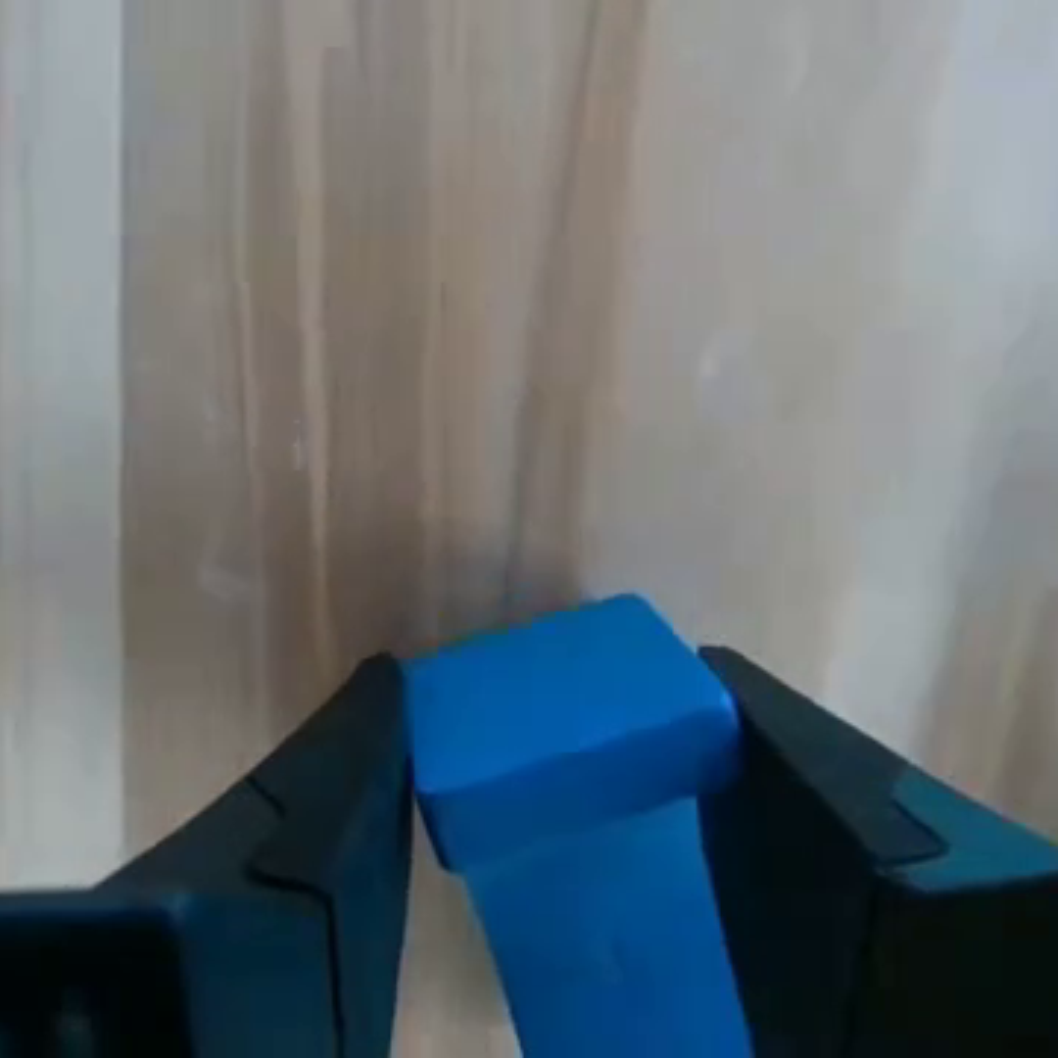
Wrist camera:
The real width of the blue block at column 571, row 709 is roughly 29mm.
